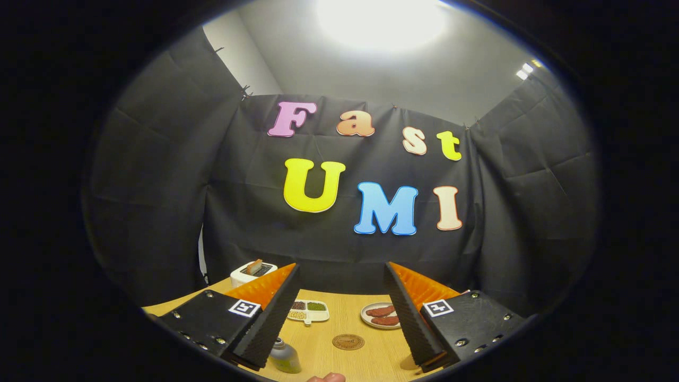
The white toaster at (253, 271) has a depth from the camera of 49.8 centimeters.
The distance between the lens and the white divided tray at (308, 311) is 50.4 centimeters.
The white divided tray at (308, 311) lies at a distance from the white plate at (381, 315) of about 26.9 centimeters.
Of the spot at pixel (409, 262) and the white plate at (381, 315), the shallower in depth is the white plate at (381, 315).
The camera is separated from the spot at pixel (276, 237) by 80.4 centimeters.
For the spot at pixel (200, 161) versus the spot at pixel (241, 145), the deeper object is the spot at pixel (241, 145).
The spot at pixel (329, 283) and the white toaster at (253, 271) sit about 40.9 centimeters from each other.
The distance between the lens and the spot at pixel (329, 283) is 76.9 centimeters.
